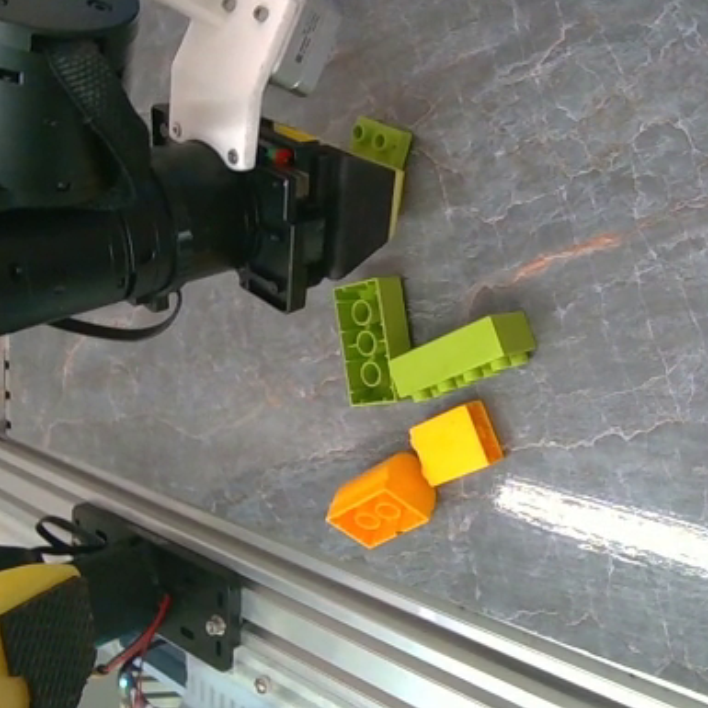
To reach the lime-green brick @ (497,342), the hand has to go right.
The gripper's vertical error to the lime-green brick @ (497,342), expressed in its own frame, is 0.072 meters down.
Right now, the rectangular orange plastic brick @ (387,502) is 0.276 meters from the gripper tips.
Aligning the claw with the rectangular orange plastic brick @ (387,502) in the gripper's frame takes 0.028 meters left and 0.166 meters down.
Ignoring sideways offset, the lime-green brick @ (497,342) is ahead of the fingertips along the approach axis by 0.212 meters.
